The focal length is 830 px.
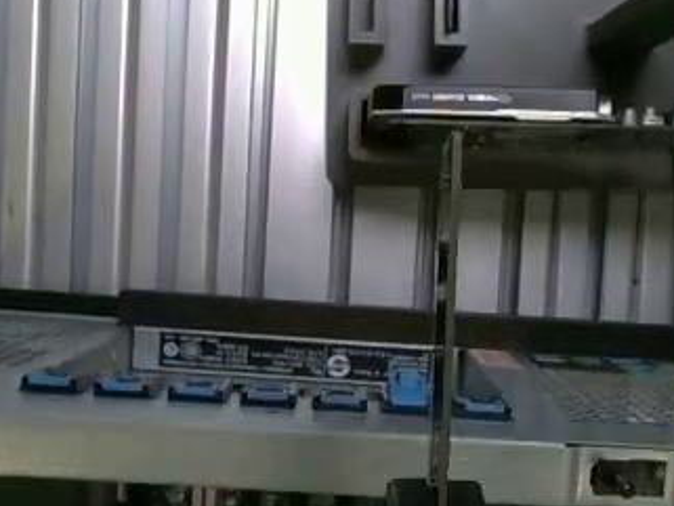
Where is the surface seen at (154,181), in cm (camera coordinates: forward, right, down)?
(37.6, -8.2, -3.2)

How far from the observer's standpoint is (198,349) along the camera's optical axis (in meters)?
0.363

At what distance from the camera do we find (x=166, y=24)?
1.225 feet

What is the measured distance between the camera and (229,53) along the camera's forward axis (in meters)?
0.374

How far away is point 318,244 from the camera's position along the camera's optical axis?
380 millimetres

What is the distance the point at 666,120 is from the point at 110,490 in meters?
0.271

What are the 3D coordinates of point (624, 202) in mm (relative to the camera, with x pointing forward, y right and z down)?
(382, 135, -24)

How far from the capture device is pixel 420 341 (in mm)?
363

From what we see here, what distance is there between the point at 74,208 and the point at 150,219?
0.034 meters

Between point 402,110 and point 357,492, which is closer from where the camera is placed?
point 357,492

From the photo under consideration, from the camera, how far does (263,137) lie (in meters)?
0.376

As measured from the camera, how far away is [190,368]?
364 millimetres

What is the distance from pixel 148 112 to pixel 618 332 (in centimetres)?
23.2

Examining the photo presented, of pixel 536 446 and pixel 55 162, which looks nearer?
pixel 536 446

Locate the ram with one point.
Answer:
(441,299)

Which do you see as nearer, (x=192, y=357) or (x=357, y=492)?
(x=357, y=492)

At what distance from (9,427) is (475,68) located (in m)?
0.246

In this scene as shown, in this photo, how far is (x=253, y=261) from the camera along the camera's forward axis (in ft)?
1.245
